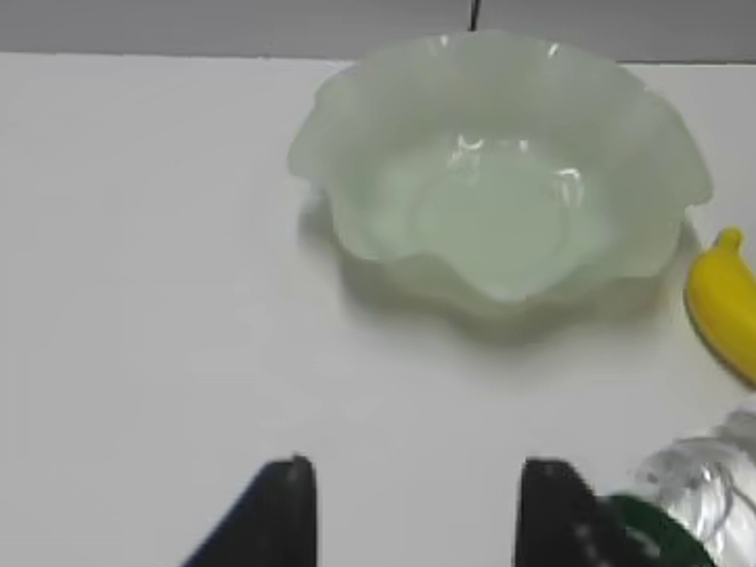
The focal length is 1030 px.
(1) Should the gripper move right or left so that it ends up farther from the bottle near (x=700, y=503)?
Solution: left
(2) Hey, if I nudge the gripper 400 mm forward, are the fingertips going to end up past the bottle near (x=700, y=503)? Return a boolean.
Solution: true
